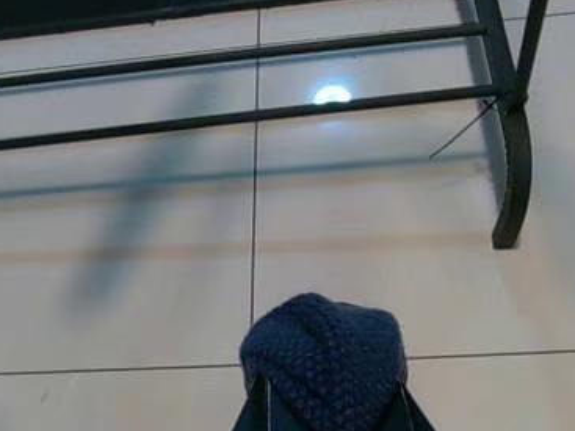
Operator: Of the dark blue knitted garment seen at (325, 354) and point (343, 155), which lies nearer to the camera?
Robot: dark blue knitted garment seen at (325, 354)
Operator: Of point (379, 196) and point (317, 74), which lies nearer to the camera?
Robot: point (379, 196)
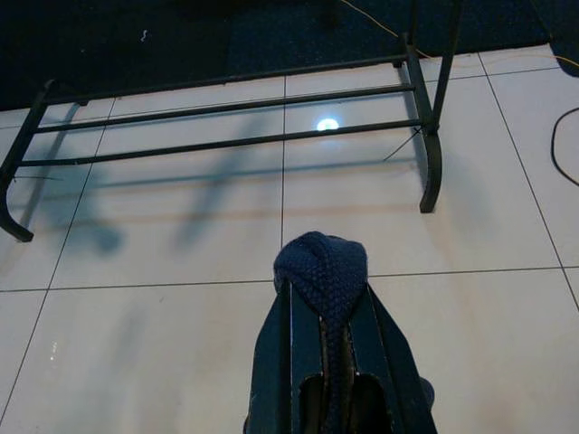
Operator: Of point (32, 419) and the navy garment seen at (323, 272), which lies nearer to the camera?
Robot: navy garment seen at (323, 272)
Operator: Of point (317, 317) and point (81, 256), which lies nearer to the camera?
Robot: point (317, 317)
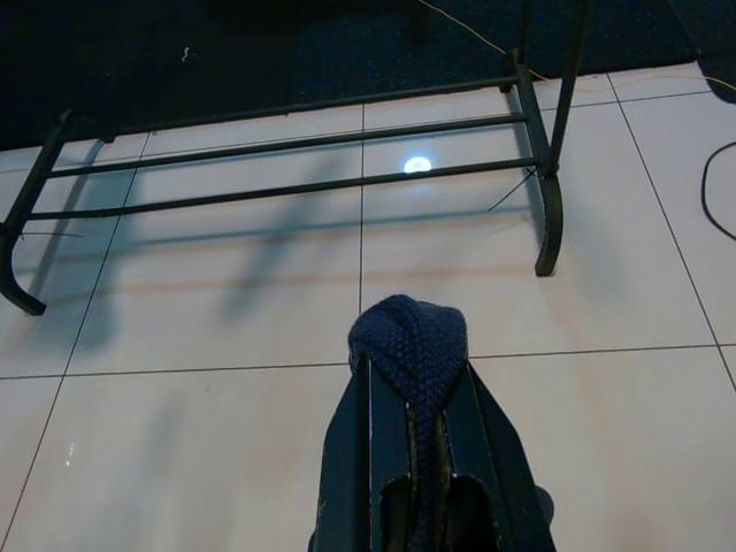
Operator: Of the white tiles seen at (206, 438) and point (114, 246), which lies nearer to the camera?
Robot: white tiles seen at (206, 438)
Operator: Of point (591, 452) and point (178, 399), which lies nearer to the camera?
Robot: point (591, 452)
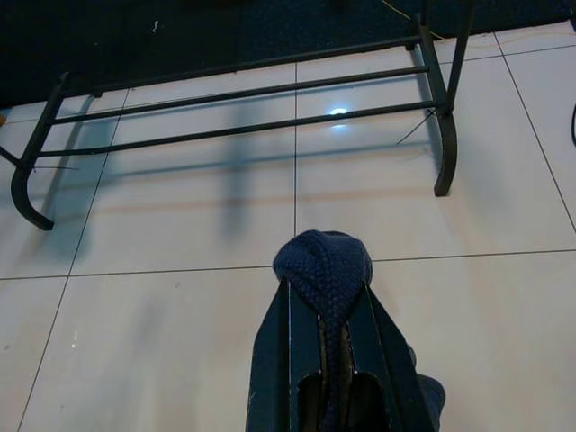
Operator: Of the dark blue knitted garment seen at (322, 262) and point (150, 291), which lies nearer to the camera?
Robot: dark blue knitted garment seen at (322, 262)
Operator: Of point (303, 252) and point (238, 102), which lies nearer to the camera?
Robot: point (303, 252)
